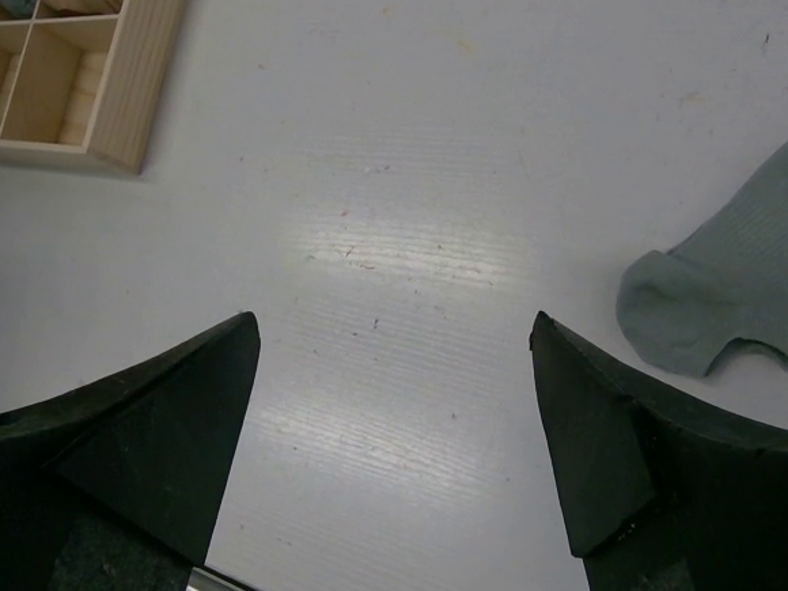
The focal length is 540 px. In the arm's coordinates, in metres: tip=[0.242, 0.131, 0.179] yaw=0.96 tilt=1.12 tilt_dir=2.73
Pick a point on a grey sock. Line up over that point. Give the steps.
Grey sock: pixel (751, 277)
Where the gripper would land: (521, 352)
Gap right in the picture ≈ 0.116 m
Gap up in the picture ≈ 0.033 m
Picture right, in the arm's axes = (cos(yaw), sin(yaw)) = (cos(0.96), sin(0.96)) = (0.574, 0.819)
Picture up, in the arm's axes = (-sin(yaw), cos(yaw)) = (-0.819, 0.574)
Move = gap right × picture right + gap up × picture up = 0.116 × (0.574, 0.819) + 0.033 × (-0.819, 0.574) = (0.040, 0.114) m
Goal = tip + move = (0.242, 0.131) + (0.040, 0.114) = (0.282, 0.245) m
Distance to move = √(0.040² + 0.114²) = 0.121 m
Lined up to begin with (within 0.02 m)? 0.121 ≥ 0.02, so no
